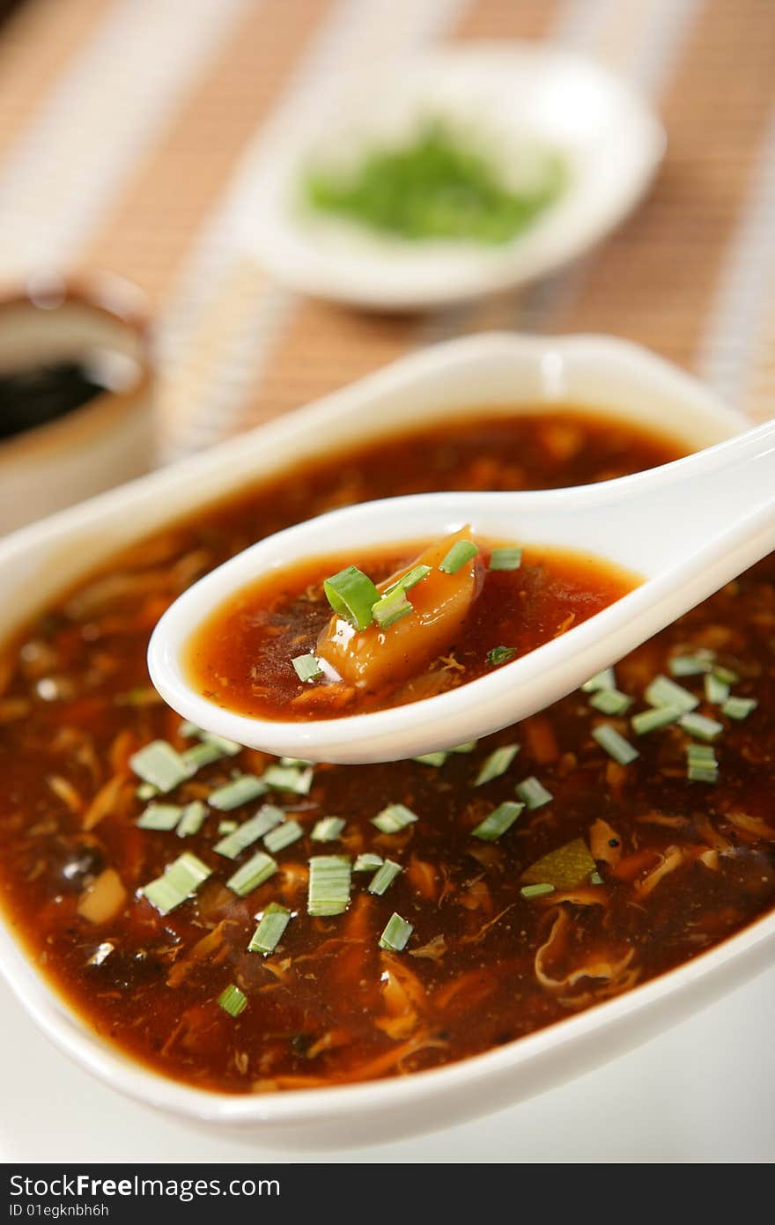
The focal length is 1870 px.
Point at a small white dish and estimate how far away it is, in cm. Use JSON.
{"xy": [505, 122], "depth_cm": 43.3}
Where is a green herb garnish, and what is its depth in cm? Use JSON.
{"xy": [436, 188], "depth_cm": 41.3}
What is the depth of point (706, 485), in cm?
28.5
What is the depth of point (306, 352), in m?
0.40
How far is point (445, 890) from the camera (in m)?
0.29
